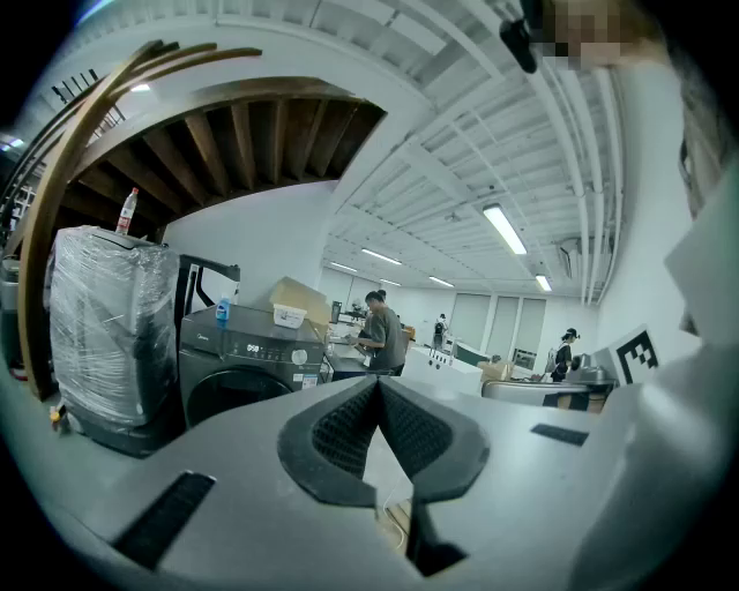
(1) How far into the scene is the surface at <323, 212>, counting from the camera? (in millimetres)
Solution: 2075 mm.
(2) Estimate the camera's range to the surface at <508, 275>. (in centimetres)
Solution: 375 cm.
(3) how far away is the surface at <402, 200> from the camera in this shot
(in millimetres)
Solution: 2346 mm.
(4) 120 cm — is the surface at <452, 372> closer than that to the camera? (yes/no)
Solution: No.
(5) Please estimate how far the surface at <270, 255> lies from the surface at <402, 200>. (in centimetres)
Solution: 192 cm.
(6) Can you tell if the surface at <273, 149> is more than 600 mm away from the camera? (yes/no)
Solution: Yes.
